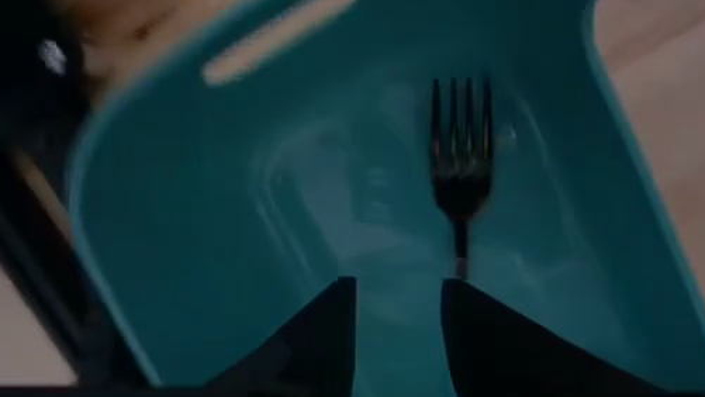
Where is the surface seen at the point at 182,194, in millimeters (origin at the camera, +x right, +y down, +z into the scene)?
(-60, -1, 163)

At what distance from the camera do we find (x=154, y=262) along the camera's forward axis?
0.144 metres

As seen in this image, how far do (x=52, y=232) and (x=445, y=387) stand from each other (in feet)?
0.632

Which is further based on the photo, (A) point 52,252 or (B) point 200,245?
(A) point 52,252

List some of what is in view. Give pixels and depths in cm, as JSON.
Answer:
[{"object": "dark fork", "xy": [460, 155], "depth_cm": 17.2}]

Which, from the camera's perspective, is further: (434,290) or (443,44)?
(434,290)

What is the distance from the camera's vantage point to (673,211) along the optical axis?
16.8cm

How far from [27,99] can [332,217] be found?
130 millimetres

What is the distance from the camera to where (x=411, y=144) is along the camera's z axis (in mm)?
180

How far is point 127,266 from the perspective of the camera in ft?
0.439

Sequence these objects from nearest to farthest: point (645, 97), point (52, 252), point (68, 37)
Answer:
point (645, 97) < point (68, 37) < point (52, 252)

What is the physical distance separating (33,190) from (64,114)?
0.144 feet

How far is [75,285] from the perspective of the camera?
213 millimetres

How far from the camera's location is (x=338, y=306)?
85 millimetres

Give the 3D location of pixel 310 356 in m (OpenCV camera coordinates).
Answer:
(-0.006, 0.023, 0.065)

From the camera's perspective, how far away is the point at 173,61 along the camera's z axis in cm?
11.4

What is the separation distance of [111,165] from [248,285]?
0.237 feet

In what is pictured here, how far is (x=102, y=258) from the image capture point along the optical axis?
0.416 feet
